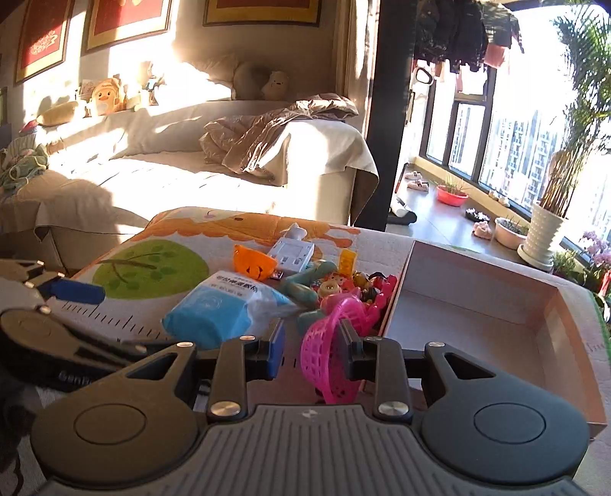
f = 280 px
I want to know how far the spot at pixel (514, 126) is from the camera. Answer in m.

2.11 m

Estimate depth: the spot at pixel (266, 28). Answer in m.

1.24 m

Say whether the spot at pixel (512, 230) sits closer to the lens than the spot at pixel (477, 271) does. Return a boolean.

false

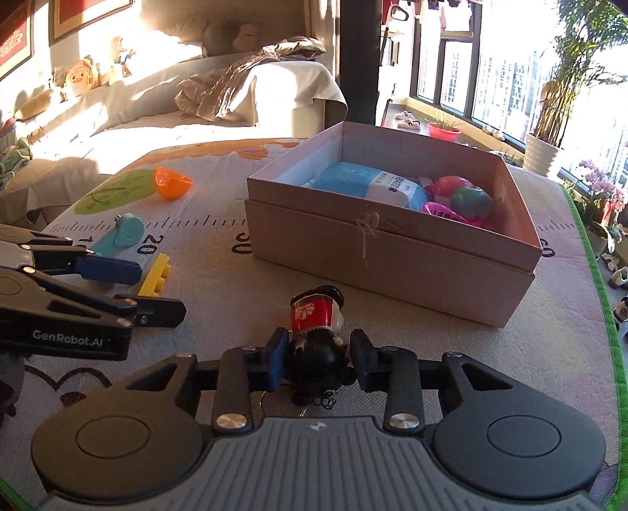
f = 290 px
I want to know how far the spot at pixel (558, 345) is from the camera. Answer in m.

0.16 m

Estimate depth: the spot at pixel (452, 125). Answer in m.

2.69 m

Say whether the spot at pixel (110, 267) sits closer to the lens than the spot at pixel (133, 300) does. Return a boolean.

false

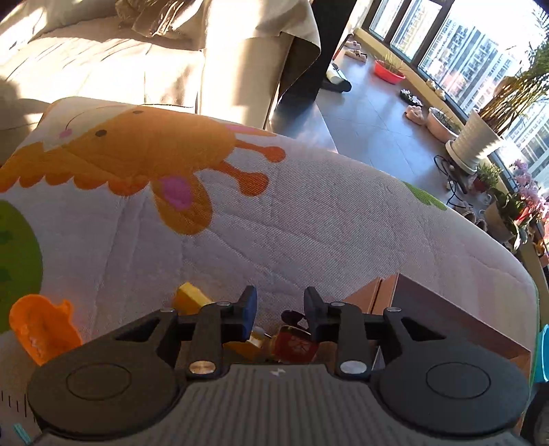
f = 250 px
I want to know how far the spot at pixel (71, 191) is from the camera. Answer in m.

0.17 m

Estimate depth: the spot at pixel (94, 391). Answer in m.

0.04 m

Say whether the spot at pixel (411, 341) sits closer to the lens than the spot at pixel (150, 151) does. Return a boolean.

true

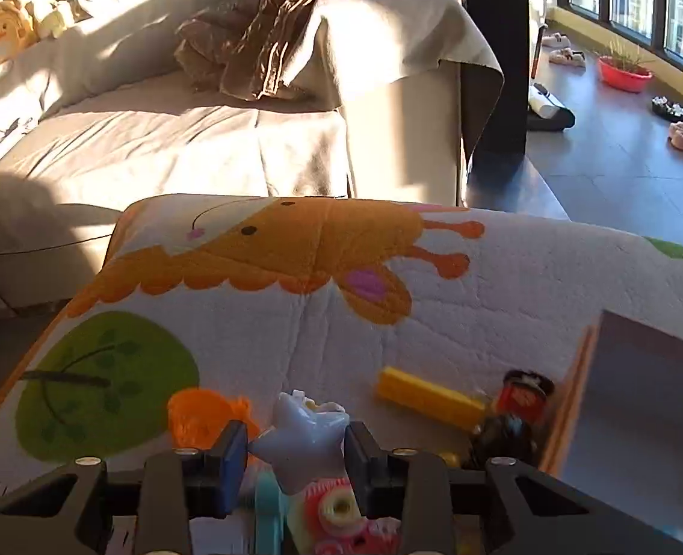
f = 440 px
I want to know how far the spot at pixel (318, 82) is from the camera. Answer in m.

0.76 m

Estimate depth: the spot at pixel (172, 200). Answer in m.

0.53 m

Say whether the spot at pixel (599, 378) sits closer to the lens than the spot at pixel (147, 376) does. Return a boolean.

true

